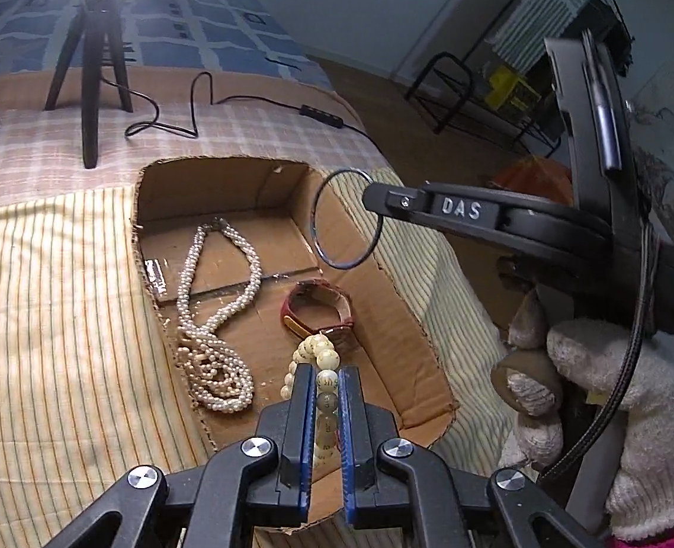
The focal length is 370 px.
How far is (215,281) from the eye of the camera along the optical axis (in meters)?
0.278

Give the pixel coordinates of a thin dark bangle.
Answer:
(347,221)

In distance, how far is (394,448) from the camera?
77 mm

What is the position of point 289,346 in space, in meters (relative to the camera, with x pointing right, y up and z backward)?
(-0.037, -0.057, -0.284)

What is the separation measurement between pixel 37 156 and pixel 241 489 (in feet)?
1.243

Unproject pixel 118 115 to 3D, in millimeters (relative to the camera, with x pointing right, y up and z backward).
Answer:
(-255, 189, -345)

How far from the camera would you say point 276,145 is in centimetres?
44.1

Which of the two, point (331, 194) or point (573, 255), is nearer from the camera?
point (573, 255)

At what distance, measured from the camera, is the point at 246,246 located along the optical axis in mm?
301

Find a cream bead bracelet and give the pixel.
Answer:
(321,360)

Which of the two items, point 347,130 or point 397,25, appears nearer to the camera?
point 347,130

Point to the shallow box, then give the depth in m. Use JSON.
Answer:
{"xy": [371, 304], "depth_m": 0.309}

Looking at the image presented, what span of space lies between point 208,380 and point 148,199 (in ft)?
0.492

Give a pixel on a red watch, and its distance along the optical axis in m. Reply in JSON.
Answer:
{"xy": [321, 310], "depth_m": 0.319}

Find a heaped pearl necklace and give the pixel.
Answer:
(217,313)

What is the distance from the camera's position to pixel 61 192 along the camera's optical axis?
257 millimetres

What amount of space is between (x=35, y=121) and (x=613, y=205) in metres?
0.491

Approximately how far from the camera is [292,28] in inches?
59.64

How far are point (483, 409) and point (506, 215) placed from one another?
0.299m

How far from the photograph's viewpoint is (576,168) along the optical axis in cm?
11.1

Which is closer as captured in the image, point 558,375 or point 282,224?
point 558,375

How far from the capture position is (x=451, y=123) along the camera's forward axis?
1.949 metres
